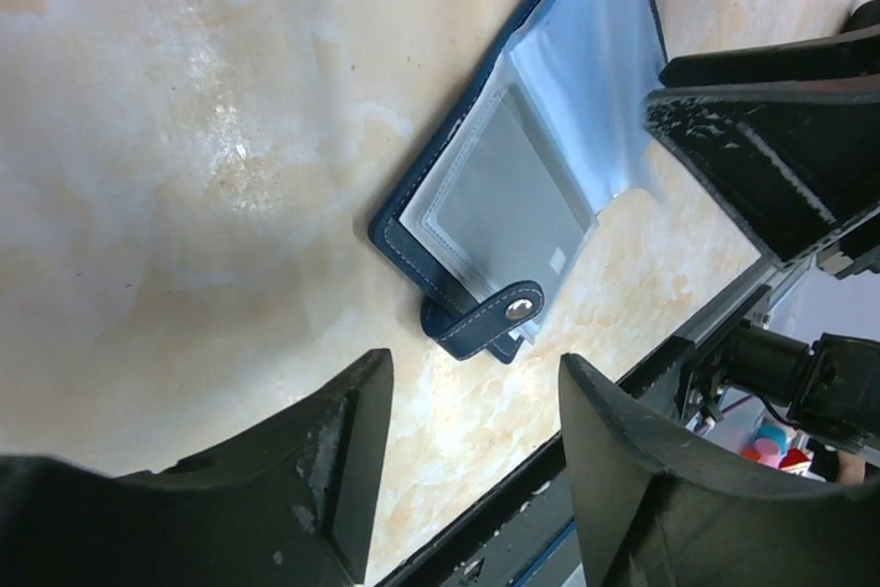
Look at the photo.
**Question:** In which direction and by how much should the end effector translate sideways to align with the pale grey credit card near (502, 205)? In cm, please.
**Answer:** right by 1.0 centimeters

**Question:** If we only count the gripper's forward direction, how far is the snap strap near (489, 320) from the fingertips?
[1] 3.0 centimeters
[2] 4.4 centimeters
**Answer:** [1] 3.0 centimeters

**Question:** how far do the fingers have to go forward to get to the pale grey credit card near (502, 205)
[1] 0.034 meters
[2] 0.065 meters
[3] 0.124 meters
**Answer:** [2] 0.065 meters

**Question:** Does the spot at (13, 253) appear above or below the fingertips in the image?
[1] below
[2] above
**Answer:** [2] above

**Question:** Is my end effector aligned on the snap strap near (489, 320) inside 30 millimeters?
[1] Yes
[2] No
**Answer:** [1] Yes

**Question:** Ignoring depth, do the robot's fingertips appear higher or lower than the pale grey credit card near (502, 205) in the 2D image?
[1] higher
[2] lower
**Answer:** [2] lower

